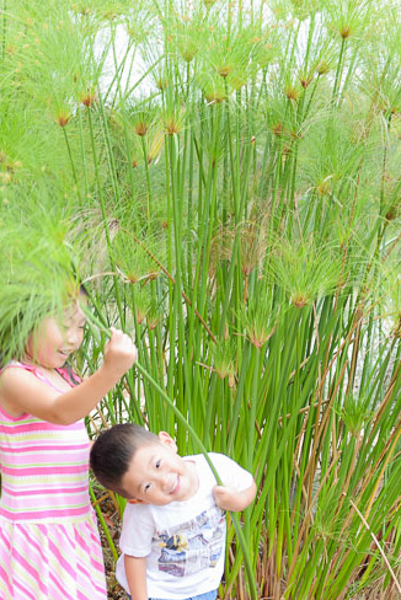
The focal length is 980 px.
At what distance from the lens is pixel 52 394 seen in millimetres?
2036

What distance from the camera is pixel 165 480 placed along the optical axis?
205cm

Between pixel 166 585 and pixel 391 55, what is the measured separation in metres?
1.34

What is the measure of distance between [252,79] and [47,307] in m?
0.84

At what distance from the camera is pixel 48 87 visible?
86.8 inches

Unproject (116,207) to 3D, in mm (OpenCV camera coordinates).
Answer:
(-209, -231, 2432)

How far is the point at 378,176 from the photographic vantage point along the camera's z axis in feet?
8.14

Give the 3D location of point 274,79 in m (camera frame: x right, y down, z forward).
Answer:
(0.19, -0.55, 2.44)

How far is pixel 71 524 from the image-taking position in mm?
2183

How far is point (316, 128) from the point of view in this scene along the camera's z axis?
7.92 feet

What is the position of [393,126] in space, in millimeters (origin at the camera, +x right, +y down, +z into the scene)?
(527, -476, 2660)

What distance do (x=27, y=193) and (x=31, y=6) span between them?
0.62 m

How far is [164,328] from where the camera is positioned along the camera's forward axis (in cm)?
260

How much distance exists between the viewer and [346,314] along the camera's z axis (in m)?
2.83

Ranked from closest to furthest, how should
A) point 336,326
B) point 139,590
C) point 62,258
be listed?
1. point 62,258
2. point 139,590
3. point 336,326

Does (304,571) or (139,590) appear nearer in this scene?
(139,590)

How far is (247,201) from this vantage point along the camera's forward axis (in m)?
2.48

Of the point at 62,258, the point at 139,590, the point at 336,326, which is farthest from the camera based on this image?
the point at 336,326

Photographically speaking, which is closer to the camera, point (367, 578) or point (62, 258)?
point (62, 258)

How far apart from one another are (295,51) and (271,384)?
83cm

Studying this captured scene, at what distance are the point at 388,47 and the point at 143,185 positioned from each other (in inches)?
28.9

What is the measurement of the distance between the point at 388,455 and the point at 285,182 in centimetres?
76
